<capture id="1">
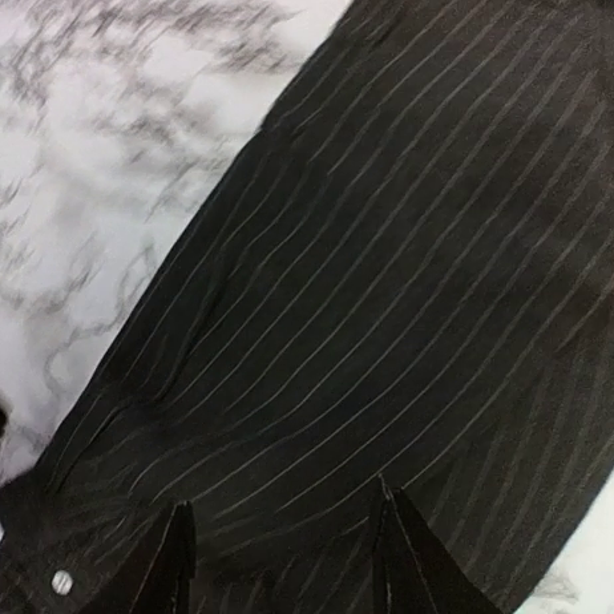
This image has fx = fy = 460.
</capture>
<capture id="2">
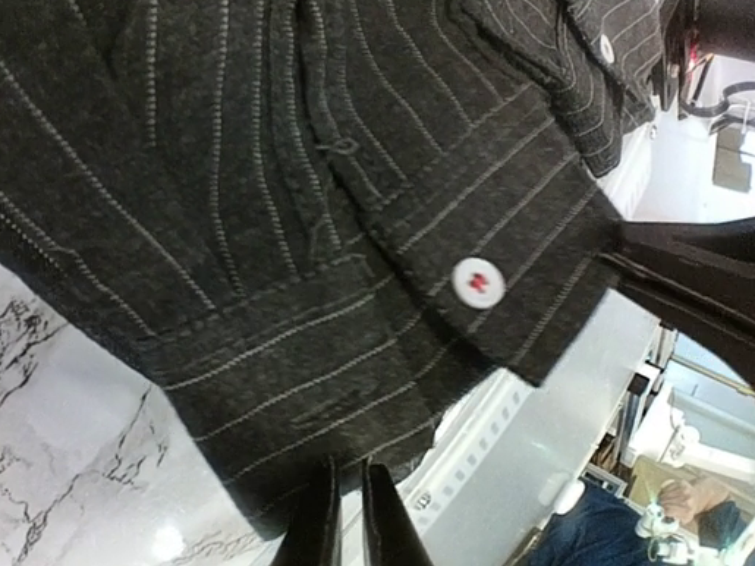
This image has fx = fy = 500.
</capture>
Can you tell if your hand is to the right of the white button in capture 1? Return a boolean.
true
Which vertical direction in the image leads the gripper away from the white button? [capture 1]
up
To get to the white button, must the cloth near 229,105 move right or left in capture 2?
right
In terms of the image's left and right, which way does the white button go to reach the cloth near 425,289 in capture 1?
right
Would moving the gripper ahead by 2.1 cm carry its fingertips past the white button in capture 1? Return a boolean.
false
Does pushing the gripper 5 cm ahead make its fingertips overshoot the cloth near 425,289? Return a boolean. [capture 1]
false
